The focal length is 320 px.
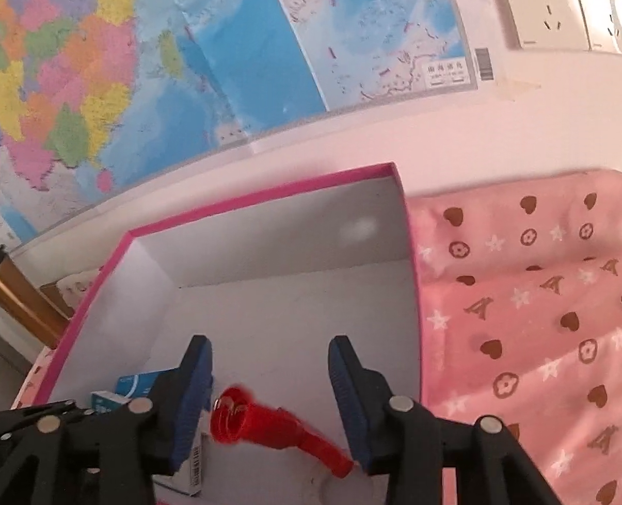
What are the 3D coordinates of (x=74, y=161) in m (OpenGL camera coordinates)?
(-0.288, 0.119, -0.303)

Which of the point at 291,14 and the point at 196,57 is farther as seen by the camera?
the point at 196,57

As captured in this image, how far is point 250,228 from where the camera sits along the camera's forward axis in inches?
11.60

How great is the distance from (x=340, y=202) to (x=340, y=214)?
0.01 meters

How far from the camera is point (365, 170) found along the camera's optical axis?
23.5 cm

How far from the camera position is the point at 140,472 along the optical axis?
4.6 cm

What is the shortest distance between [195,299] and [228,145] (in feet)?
0.61

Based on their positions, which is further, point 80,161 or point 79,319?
point 80,161

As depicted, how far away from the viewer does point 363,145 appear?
0.27 meters

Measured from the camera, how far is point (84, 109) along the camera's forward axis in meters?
0.26

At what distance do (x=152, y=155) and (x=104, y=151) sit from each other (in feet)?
0.22

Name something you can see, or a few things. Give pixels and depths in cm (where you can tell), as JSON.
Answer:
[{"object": "box", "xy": [261, 197], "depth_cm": 26.8}, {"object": "pink cloth", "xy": [565, 354]}, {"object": "white tape roll", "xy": [340, 504], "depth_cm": 16.1}]

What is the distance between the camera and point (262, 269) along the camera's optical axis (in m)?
0.33

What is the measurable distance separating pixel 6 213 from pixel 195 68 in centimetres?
50.3

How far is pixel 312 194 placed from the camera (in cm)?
25.8

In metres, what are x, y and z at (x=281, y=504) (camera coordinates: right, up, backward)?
(-0.014, -0.176, -0.171)

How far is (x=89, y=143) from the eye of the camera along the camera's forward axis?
0.936 ft

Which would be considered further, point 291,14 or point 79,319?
point 79,319
